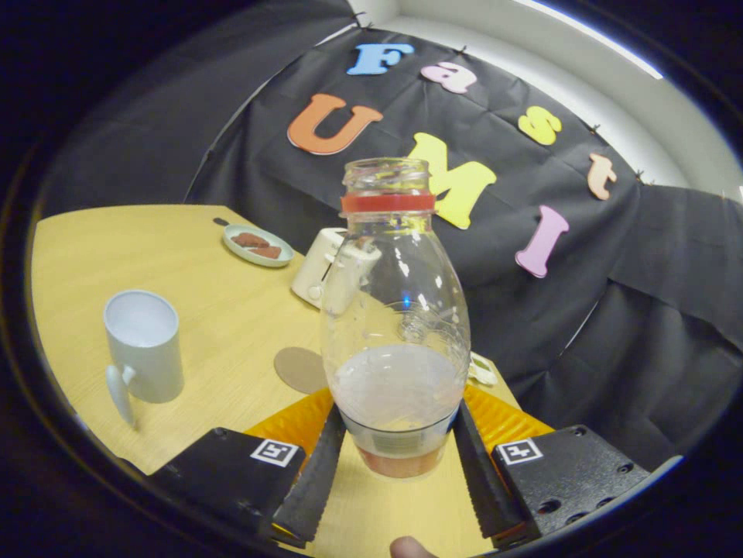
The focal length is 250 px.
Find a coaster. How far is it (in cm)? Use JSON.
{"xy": [299, 366], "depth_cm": 33.2}
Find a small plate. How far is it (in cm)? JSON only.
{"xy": [233, 229], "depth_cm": 55.2}
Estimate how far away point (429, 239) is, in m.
0.09
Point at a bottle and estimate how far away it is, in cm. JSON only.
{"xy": [395, 316], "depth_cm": 8.4}
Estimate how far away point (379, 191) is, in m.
0.08
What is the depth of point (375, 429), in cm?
9.4
